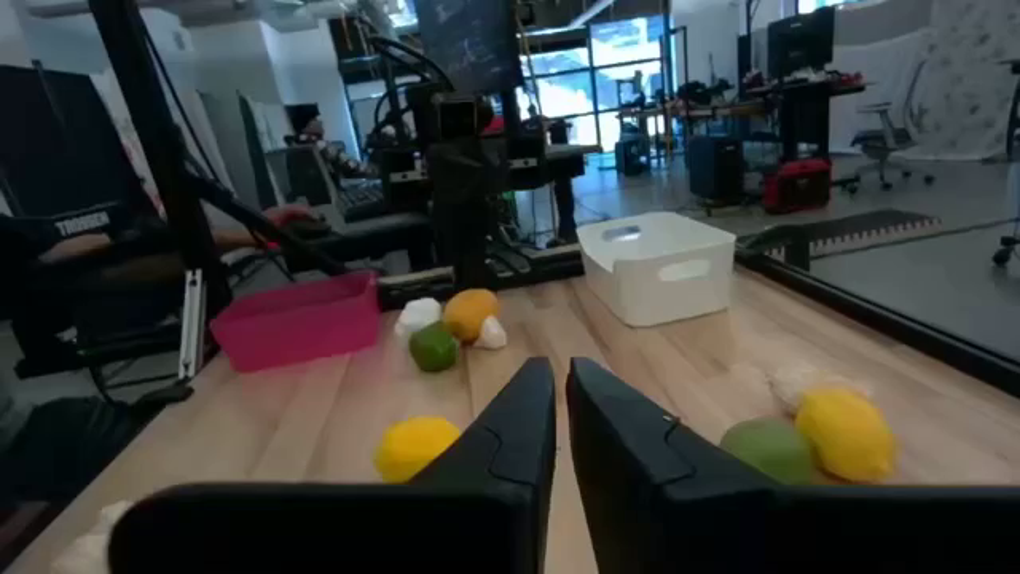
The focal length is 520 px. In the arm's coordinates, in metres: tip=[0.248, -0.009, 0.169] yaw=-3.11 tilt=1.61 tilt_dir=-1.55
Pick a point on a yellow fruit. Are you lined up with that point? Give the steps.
Yellow fruit: at (419, 437)
Where the gripper would land if lowered vertically: below the picture
Gap right in the picture ≈ -0.100 m
Gap up in the picture ≈ 0.209 m
Picture right, in the arm's axes = (cos(yaw), sin(yaw)) = (cos(-3.11), sin(-3.11)) = (-1.000, -0.032)
Picture up, in the arm's axes = (-sin(yaw), cos(yaw)) = (0.032, -1.000)
Move = gap right × picture right + gap up × picture up = -0.100 × (-1.000, -0.032) + 0.209 × (0.032, -1.000) = (0.107, -0.206) m
New position = tip + move = (0.248, -0.009) + (0.107, -0.206) = (0.355, -0.215) m
Length of the move = √(0.107² + (-0.206)²) = 0.232 m
Lined up (within 0.02 m)? 0.232 ≥ 0.02, so no
